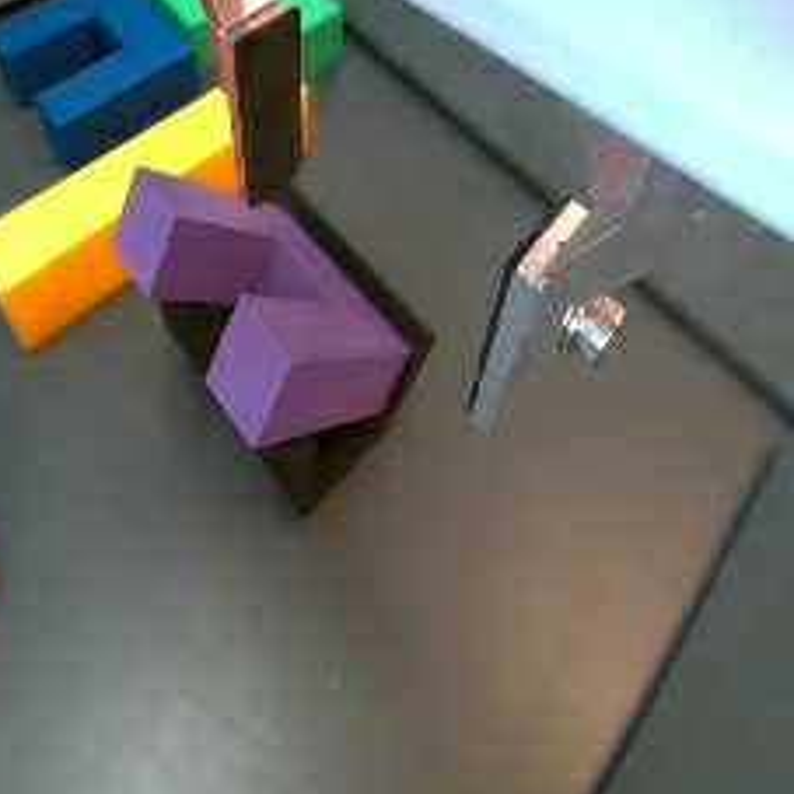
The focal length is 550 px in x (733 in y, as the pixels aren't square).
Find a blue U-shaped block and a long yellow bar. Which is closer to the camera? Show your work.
Blue U-shaped block: pixel (99, 68), depth: about 35.3 cm
Long yellow bar: pixel (47, 260), depth: about 27.4 cm
Depths: 27.4 < 35.3
Answer: long yellow bar
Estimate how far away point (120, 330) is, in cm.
30.3
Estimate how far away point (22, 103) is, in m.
0.375
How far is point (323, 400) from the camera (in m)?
0.220
